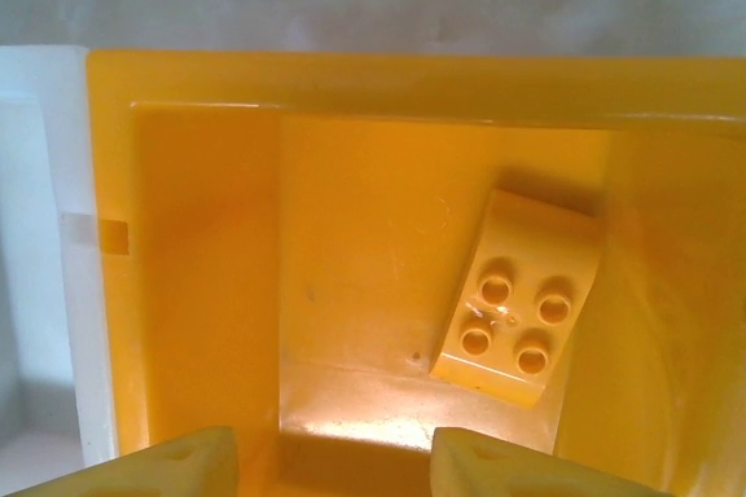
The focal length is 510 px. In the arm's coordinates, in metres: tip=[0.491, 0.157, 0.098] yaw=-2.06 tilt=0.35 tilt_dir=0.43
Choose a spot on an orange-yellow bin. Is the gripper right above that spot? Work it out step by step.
Orange-yellow bin: pixel (293, 201)
Spot straight below the gripper: (399, 310)
Error right in the image ~ -0.035 m
Error up in the image ~ 0.034 m
Image right, in the arm's axes = (cos(yaw), sin(yaw)) = (cos(-2.06), sin(-2.06)) = (-0.470, -0.883)
Image up, in the arm's axes = (-sin(yaw), cos(yaw)) = (0.883, -0.470)
Move = error right * image right + error up * image up = -0.035 * (-0.470, -0.883) + 0.034 * (0.883, -0.470) = (0.046, 0.015) m
New position = tip + move = (0.491, 0.157) + (0.046, 0.015) = (0.537, 0.172) m
Distance to move = sqrt(0.046**2 + 0.015**2) = 0.048 m
Lined up (within 0.02 m)? 0.048 >= 0.02, so no
